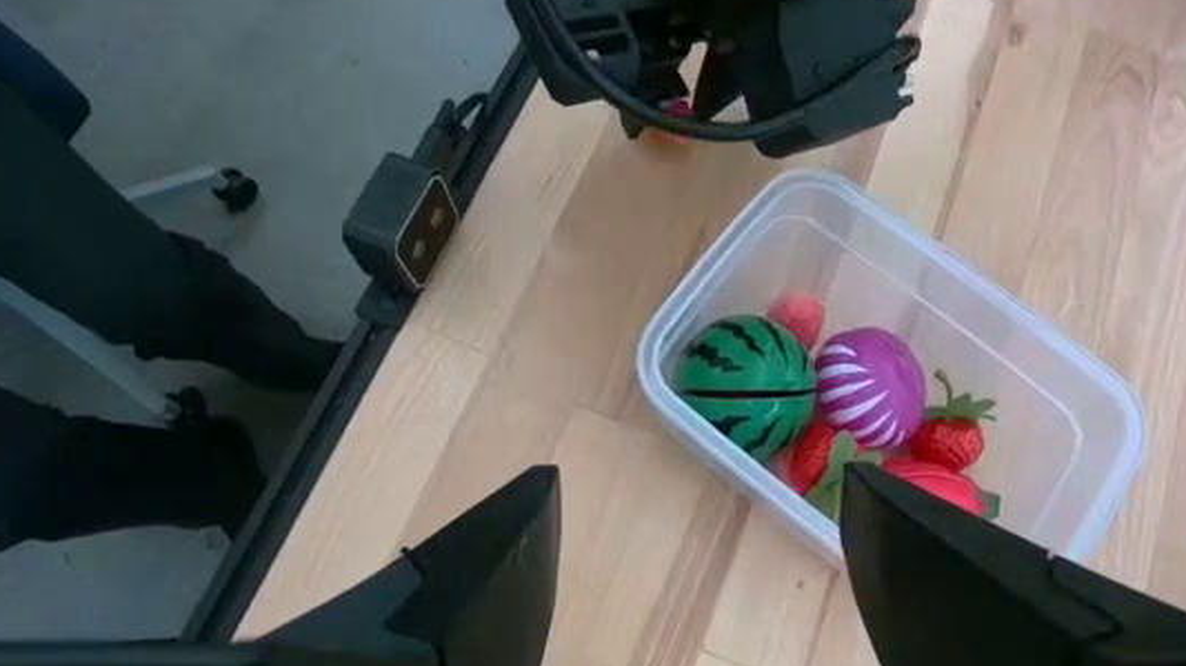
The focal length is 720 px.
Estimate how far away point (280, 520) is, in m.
0.307
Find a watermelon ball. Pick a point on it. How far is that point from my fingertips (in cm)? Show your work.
Where the fingertips would meet: at (698, 492), depth ≈ 10.9 cm
Watermelon ball: at (742, 385), depth ≈ 27.8 cm
Forward = object depth - fingertip depth = 27.8 - 10.9 = 16.9 cm
Right of the fingertips ≈ 3.4 cm
Down from the fingertips ≈ -1.2 cm
Straight-line distance = √(forward² + right² + down²) = √(16.9² + 3.4² + (-1.2)²) = 17.3 cm
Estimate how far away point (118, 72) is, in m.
1.239
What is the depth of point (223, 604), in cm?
29.5
